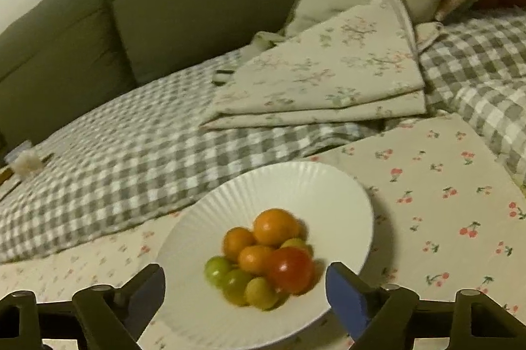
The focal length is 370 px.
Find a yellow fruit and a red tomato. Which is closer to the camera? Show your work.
Yellow fruit: at (274, 225), depth ≈ 32.4 cm
Red tomato: at (290, 267), depth ≈ 27.3 cm
Comparison: 27.3 < 32.4
Answer: red tomato
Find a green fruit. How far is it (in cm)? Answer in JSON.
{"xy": [260, 295], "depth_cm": 27.4}
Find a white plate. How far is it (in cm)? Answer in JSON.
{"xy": [336, 211], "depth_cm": 31.8}
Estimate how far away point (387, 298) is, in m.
0.09
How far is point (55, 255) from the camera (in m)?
0.54
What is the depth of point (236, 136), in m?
0.47
